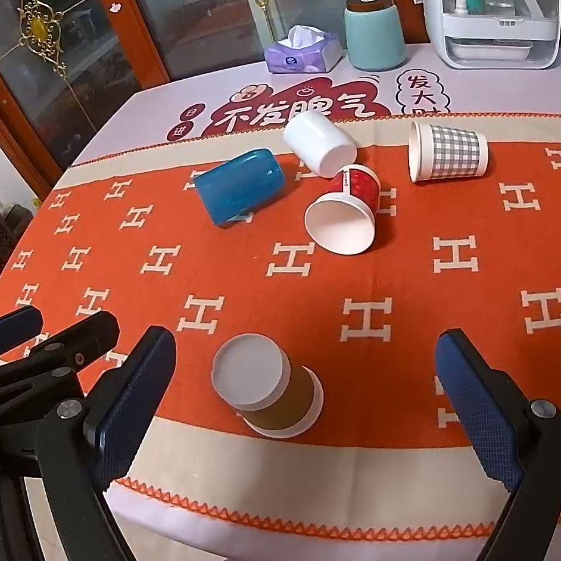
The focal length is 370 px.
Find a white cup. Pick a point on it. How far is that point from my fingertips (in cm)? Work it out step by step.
Where the fingertips would meet: at (307, 338), depth: about 12.9 cm
White cup: at (320, 142), depth: about 44.4 cm
Forward = object depth - fingertip depth = 44.4 - 12.9 = 31.5 cm
Right of the fingertips: about 1.8 cm
Down from the fingertips: about -15.5 cm
Distance = sqrt(forward^2 + right^2 + down^2) = sqrt(31.5^2 + 1.8^2 + (-15.5)^2) = 35.2 cm
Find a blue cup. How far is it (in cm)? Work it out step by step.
Position in the image: (239, 184)
Edge pixels: (203, 204), (281, 168)
Size in pixels = sqrt((281 - 203)^2 + (204 - 168)^2) = 86 px
Real size: about 10.4 cm
Distance from the camera = focal length * real size / size in pixels = 370 * 10.4 / 86 = 44.7 cm
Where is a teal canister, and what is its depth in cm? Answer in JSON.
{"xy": [373, 31], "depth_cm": 58.5}
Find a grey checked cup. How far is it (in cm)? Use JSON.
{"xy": [447, 152], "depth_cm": 38.2}
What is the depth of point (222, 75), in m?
0.808
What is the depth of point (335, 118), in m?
0.568
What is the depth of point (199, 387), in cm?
32.4
